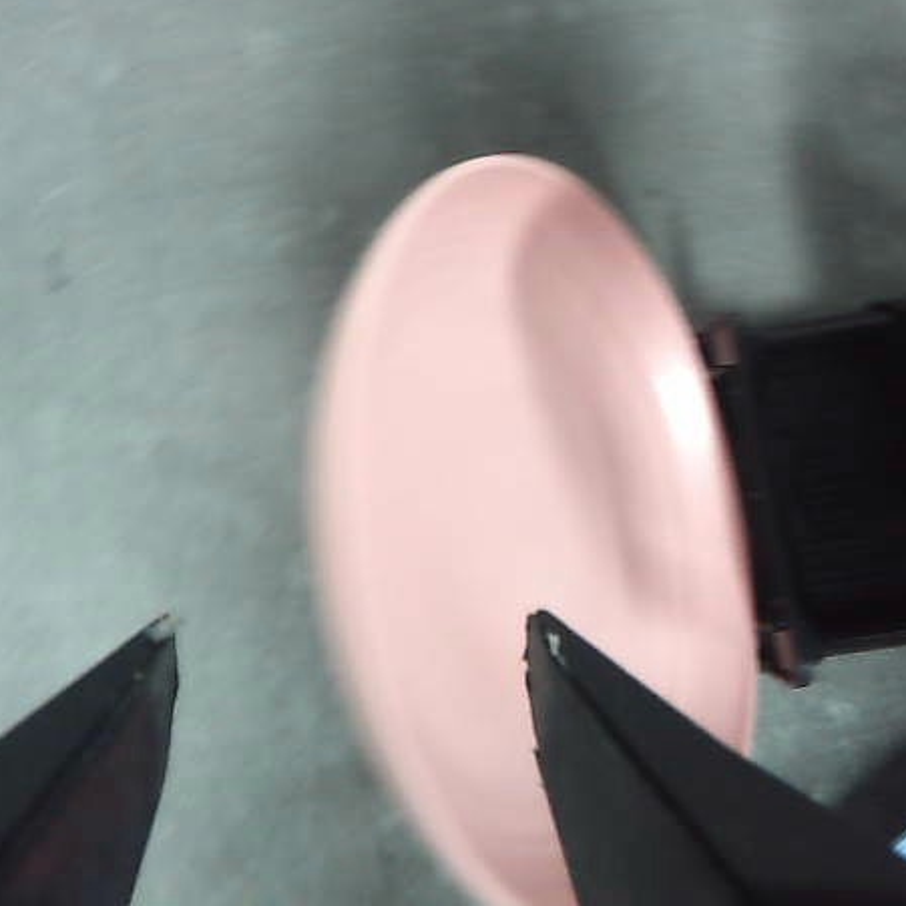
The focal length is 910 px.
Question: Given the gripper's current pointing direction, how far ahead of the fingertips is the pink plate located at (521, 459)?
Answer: Around 148 millimeters.

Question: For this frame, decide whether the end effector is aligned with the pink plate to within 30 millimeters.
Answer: No.

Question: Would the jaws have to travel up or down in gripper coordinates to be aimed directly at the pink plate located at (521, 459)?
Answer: Down.

